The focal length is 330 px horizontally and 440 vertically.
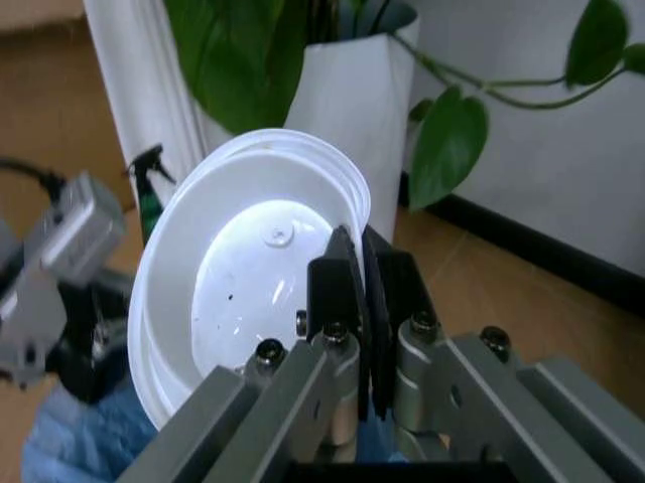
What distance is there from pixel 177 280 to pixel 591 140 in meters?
0.77

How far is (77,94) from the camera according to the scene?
804 millimetres

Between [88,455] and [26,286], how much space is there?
0.09m

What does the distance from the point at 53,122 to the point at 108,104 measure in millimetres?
126

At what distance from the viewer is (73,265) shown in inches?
7.43

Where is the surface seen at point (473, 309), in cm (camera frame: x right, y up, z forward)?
(33.0, -10.8, 68.7)

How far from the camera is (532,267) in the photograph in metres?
0.76

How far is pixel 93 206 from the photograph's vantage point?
0.18 meters

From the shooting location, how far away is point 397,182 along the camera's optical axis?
594mm

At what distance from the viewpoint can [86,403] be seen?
0.658ft

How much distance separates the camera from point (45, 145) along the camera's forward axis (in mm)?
795

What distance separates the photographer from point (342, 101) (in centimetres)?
41.3

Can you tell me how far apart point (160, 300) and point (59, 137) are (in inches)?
35.90

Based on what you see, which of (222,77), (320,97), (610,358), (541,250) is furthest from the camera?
(541,250)

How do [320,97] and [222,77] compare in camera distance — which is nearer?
[222,77]

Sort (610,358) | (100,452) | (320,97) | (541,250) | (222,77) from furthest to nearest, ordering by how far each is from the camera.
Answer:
(541,250) > (610,358) > (320,97) > (222,77) > (100,452)

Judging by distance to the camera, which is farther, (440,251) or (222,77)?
(440,251)

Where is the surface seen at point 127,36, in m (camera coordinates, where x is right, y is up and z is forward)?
(-0.411, 0.332, 0.692)

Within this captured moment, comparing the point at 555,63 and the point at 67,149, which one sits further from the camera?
the point at 67,149

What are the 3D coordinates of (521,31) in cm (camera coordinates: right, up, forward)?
(40.1, 31.2, 63.3)

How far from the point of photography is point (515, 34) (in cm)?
64.0

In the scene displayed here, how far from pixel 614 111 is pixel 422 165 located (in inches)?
20.80
